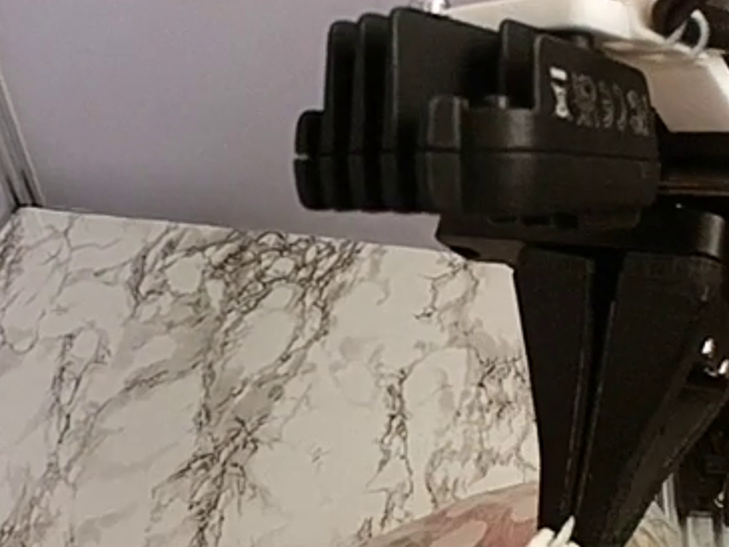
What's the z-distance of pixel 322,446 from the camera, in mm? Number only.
513

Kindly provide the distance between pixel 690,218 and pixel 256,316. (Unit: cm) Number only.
52.1

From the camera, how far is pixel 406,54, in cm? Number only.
7.1

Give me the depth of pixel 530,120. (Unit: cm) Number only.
6.8

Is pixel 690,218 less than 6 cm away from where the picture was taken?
No.

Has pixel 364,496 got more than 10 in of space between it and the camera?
Yes.

